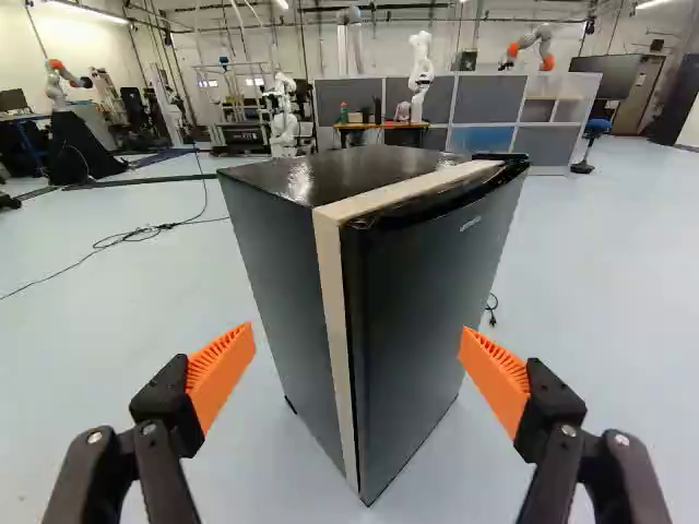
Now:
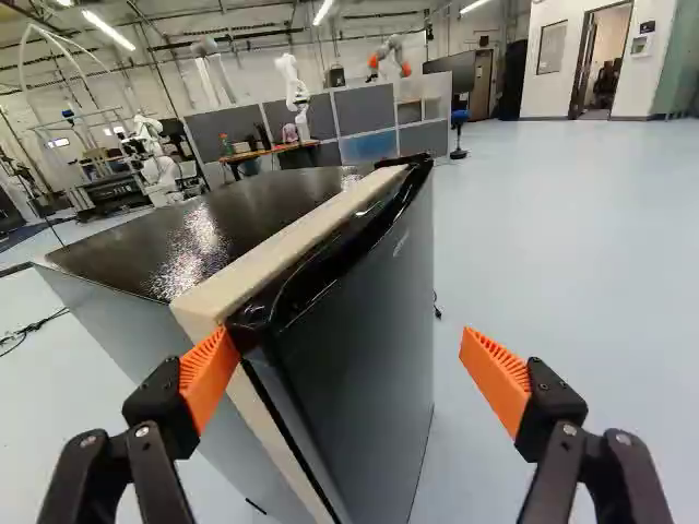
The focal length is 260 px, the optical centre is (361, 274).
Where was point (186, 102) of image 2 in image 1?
[317, 65]
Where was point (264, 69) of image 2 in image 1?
[397, 43]
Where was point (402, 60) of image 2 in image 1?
[547, 52]
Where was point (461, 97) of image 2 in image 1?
[608, 105]
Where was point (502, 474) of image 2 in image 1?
[501, 474]
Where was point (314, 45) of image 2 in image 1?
[454, 23]
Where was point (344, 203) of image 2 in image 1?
[431, 181]
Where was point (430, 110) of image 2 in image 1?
[563, 113]
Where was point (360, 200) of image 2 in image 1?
[446, 181]
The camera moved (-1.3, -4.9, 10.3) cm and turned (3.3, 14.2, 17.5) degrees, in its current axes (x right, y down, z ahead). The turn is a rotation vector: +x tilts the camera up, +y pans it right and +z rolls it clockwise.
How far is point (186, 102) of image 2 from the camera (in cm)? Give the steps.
Same point in image 1: (317, 65)
Lens distortion: small
Without the rotation = (317, 65) rotated by (-3.3, -14.2, -17.5) degrees = (186, 102)
Disparity in x = 186 - 186 = 0 px, too small to triangulate
Depth by eye ≈ 615.1 cm
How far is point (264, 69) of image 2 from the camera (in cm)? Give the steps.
Same point in image 1: (397, 43)
Lens distortion: small
Without the rotation = (397, 43) rotated by (-3.3, -14.2, -17.5) degrees = (265, 72)
Disparity in y = 72 - 69 = 3 px, too small to triangulate
Depth by eye ≈ 669.6 cm
